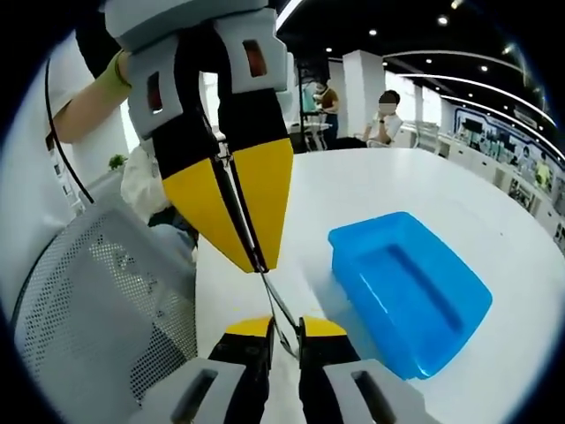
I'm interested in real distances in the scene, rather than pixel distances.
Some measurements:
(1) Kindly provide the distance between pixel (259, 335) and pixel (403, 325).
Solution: 14.9 centimetres
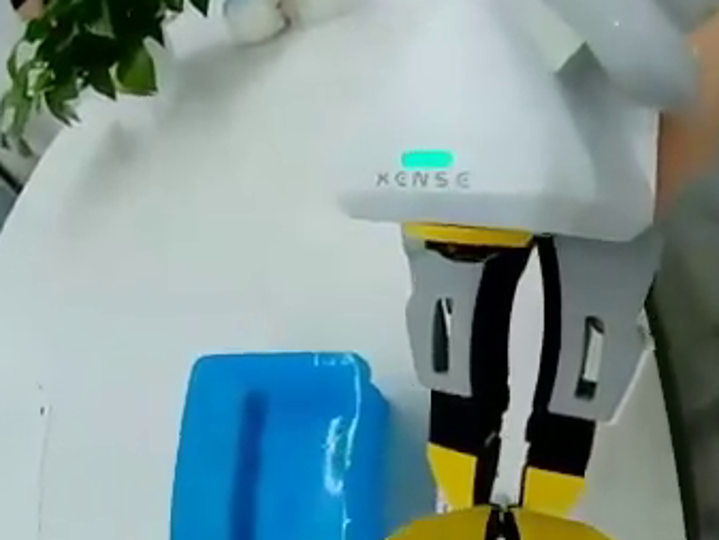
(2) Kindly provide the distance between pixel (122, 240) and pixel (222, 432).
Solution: 32.0 centimetres
